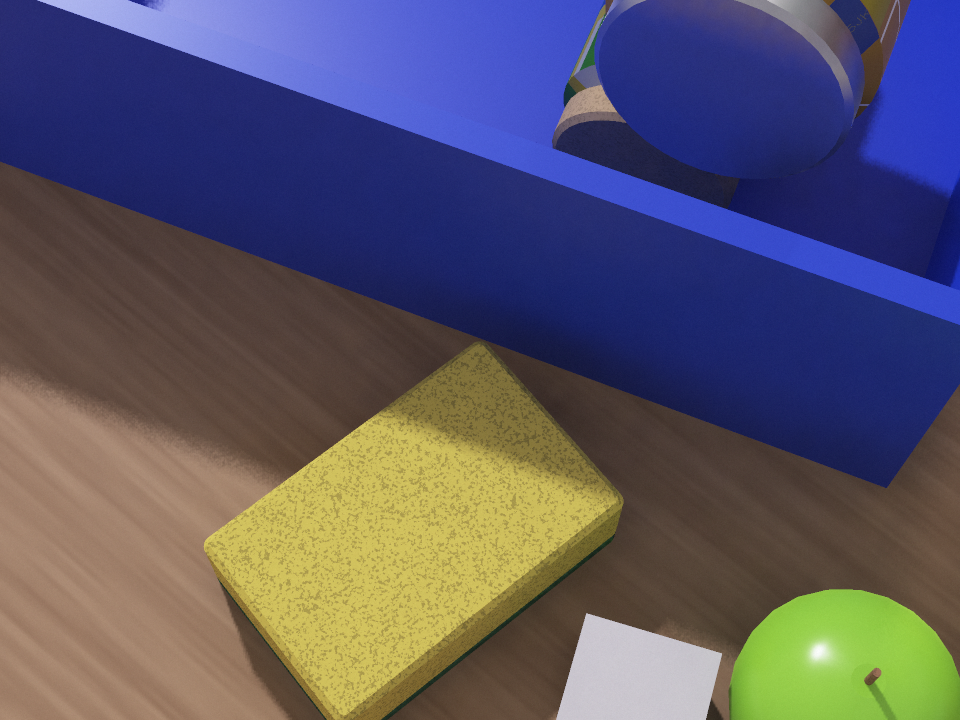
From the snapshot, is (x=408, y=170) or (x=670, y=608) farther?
(x=670, y=608)

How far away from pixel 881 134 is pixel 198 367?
0.256 m

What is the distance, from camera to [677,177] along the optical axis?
1.790 feet

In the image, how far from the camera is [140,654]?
20.68 inches

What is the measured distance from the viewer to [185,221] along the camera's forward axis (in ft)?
1.901

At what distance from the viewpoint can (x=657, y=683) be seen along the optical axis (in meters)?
0.482

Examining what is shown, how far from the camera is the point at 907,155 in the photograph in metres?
0.598

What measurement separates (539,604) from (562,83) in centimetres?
19.4

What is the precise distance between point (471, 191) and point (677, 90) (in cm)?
6.5

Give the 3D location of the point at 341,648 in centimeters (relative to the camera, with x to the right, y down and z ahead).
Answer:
(-4.1, 8.5, 49.0)

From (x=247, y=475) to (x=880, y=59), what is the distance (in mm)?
239

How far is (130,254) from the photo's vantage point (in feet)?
1.909

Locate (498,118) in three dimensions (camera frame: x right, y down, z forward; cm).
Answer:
(0.7, -8.7, 60.2)

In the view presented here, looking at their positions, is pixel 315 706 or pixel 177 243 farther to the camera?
pixel 177 243

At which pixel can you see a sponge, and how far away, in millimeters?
(415, 538), 504 millimeters

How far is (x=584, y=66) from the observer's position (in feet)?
1.800

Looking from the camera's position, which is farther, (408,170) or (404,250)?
(404,250)

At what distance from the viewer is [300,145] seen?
0.496 m
